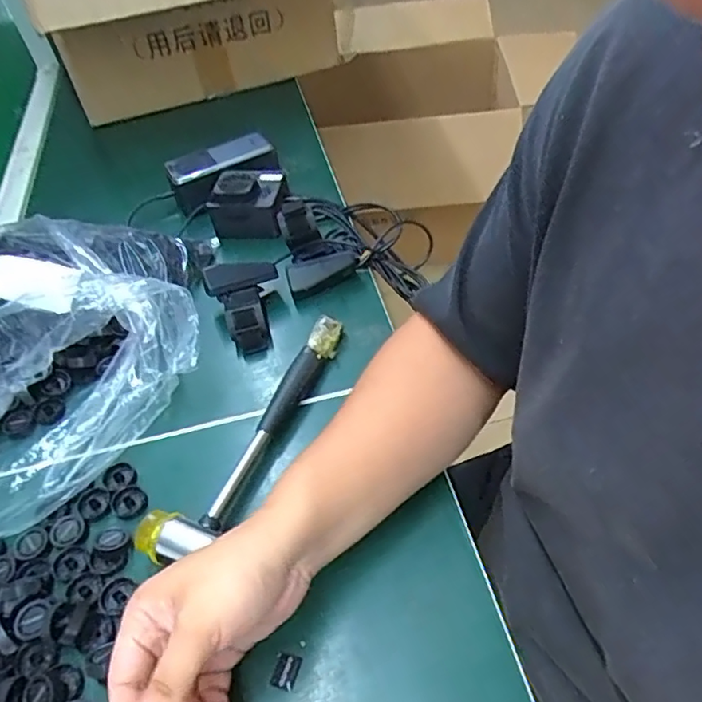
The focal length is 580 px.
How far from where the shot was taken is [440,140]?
131.3 cm

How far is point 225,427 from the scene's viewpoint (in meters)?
0.493

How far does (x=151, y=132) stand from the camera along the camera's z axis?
2.960 feet

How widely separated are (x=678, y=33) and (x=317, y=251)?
15.16 inches

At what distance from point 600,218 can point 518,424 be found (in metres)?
0.132

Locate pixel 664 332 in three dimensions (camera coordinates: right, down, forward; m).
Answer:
(0.124, -0.007, 0.229)

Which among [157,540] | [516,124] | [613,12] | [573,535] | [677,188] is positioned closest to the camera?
[677,188]

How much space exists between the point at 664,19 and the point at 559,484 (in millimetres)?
209

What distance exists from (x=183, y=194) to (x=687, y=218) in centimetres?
55.5

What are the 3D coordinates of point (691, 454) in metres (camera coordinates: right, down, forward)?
(0.130, 0.040, 0.222)

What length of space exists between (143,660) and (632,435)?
274 millimetres

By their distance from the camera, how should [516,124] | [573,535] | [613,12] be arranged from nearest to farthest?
1. [613,12]
2. [573,535]
3. [516,124]

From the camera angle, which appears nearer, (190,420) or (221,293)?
(190,420)

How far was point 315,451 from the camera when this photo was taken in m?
0.377

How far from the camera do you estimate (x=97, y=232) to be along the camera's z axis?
0.591m

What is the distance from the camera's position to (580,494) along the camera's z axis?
0.281 meters

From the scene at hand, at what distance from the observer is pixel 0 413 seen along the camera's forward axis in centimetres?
49.8

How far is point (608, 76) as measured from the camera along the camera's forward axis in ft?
0.791

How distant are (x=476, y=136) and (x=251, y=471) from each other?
114.2 cm

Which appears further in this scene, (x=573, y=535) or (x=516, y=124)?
(x=516, y=124)

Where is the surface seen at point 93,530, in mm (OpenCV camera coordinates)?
(-193, 134, 435)

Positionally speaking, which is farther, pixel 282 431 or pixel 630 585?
pixel 282 431

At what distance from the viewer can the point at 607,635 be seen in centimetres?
27.4
